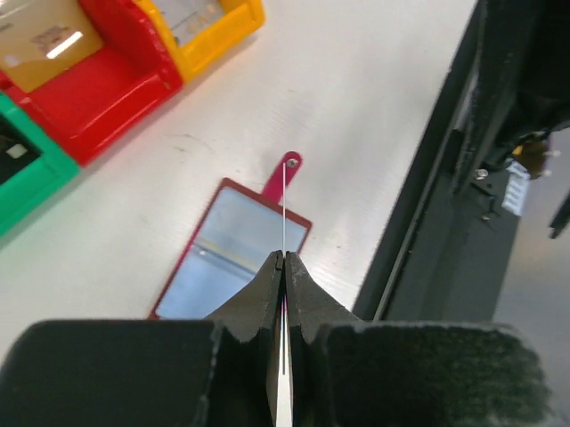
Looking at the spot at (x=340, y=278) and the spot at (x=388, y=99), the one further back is the spot at (x=388, y=99).
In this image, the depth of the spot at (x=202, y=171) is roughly 35.2 cm.
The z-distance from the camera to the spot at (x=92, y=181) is 32.0 cm.
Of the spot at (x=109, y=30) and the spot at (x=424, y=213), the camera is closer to the spot at (x=109, y=30).
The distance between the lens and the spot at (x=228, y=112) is 37.2 cm.
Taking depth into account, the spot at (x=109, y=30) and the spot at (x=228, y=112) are 13.1 cm apart.
